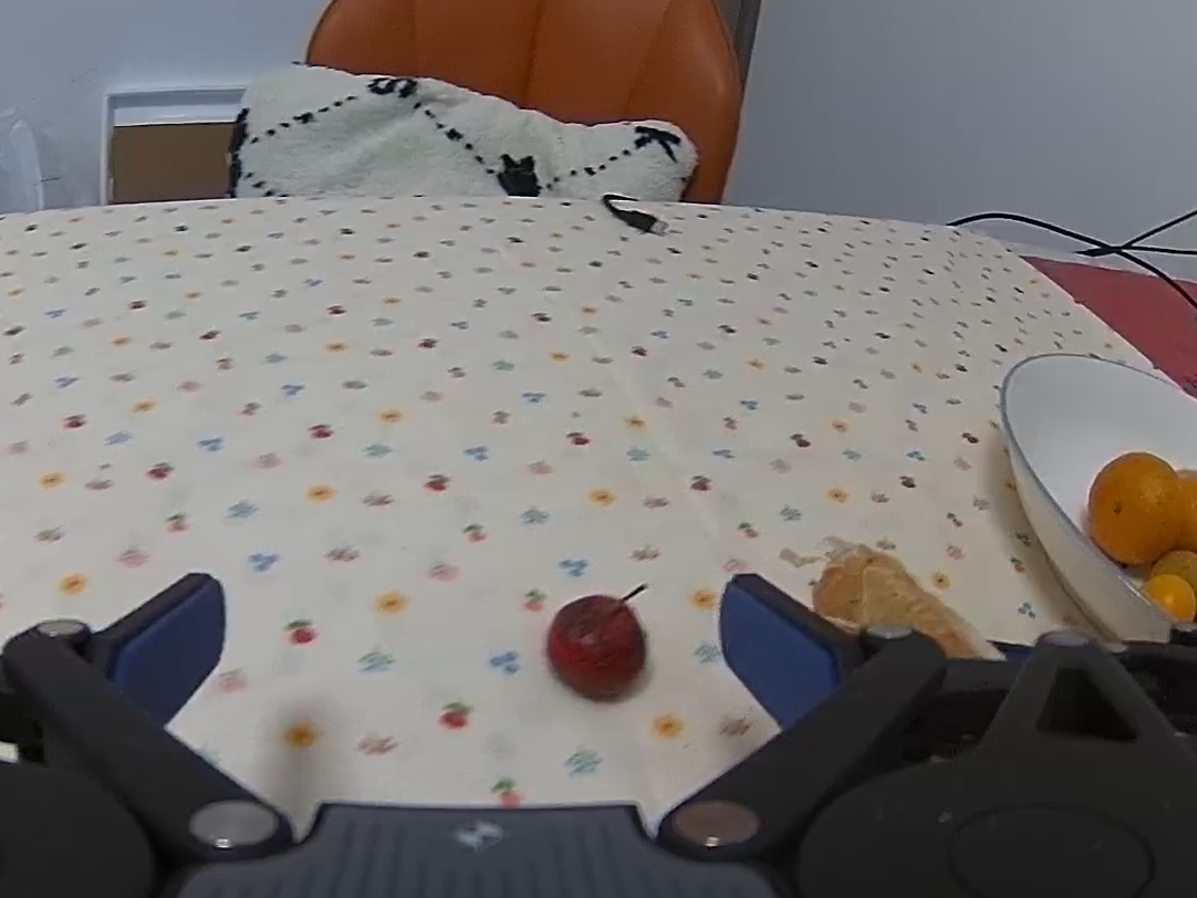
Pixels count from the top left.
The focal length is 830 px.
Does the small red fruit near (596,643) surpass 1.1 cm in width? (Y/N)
Y.

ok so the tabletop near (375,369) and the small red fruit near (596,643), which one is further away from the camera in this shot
The tabletop.

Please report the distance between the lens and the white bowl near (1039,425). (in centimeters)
Roughly 28.1 cm.

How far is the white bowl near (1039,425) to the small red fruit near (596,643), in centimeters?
Roughly 22.6 cm.

